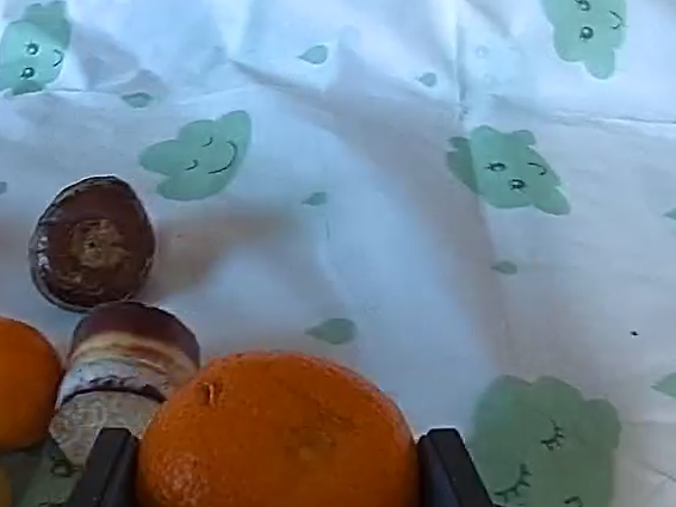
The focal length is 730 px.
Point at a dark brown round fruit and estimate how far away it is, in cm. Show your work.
Location: (95, 241)
Edge pixels: (30, 260), (152, 227)
Apparent span = √((152 − 30)² + (260 − 227)²) = 126 px
True span ≈ 3.9 cm
Depth = focal length × true span / apparent span = 730 × 3.9 / 126 = 22.6 cm
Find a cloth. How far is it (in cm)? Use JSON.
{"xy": [500, 177], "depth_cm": 27.3}
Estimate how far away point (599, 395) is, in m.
0.185
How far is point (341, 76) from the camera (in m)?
0.337
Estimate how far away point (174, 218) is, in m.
0.258
